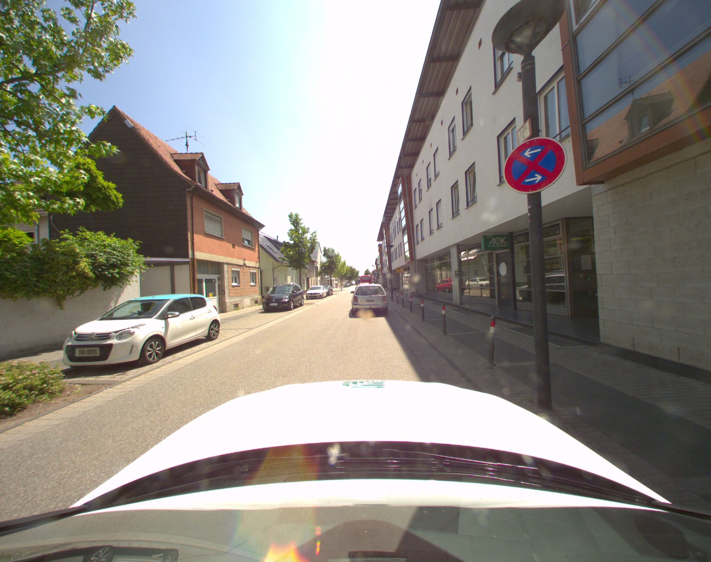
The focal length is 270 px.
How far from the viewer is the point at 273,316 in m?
13.7

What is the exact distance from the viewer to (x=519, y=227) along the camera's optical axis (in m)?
9.23

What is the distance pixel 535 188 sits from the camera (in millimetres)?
2979

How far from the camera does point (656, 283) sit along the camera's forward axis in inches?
151

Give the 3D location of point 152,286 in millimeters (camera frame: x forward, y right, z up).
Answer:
(13830, -10816, -367)

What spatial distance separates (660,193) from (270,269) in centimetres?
2675

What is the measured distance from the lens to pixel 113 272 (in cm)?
877

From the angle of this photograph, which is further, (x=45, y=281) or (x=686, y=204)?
(x=45, y=281)

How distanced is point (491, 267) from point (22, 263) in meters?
16.6

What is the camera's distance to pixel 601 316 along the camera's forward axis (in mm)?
4776

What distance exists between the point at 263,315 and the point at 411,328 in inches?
379

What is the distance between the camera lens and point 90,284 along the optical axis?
329 inches

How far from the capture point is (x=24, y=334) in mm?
7060

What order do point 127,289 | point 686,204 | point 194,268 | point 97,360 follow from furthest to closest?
1. point 194,268
2. point 127,289
3. point 97,360
4. point 686,204

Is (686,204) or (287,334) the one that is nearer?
(686,204)

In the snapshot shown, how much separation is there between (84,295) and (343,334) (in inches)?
333

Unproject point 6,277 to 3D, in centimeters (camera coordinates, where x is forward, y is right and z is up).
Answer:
(642, -855, 5)

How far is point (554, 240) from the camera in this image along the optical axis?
9771 mm

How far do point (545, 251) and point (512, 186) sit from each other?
9.04 meters

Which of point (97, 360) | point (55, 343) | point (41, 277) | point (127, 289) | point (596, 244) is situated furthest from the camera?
point (127, 289)

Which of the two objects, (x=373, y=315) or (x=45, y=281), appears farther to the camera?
(x=373, y=315)

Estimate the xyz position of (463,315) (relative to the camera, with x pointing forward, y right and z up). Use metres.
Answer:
(9.96, 3.85, -1.34)

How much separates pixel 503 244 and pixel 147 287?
16852 mm
